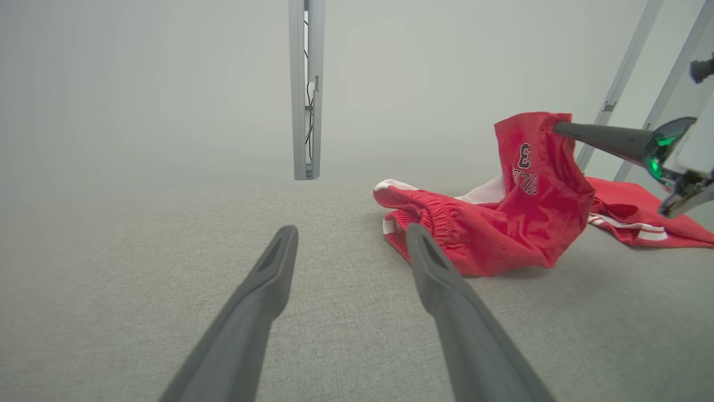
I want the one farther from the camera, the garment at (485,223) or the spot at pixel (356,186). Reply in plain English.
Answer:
Between the spot at pixel (356,186) and the garment at (485,223), the one that lies farther from the camera is the spot at pixel (356,186).
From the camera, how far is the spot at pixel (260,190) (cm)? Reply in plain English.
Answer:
The distance between the lens and the spot at pixel (260,190) is 40.7 centimeters.
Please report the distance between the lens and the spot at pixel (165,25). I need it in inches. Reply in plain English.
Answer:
The spot at pixel (165,25) lies at roughly 19.9 inches from the camera.
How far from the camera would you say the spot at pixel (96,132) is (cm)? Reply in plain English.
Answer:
The camera is separated from the spot at pixel (96,132) by 55.7 centimeters.
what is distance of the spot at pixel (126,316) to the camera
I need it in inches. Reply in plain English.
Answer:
The camera sees the spot at pixel (126,316) at a depth of 7.9 inches.
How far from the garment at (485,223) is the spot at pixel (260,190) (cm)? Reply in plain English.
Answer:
The 3D distance between the spot at pixel (260,190) and the garment at (485,223) comes to 30.7 centimeters.
